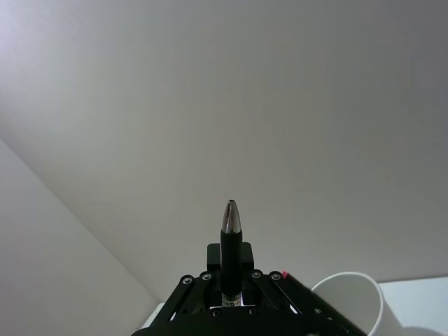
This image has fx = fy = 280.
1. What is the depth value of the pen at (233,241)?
about 0.148 meters
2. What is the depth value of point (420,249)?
about 0.329 meters
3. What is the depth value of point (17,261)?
about 0.645 meters
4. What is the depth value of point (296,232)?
about 0.417 meters
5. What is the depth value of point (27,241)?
about 0.668 meters
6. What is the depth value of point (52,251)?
about 0.693 meters
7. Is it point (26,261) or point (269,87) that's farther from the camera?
point (26,261)
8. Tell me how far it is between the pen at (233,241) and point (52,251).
about 0.720 meters
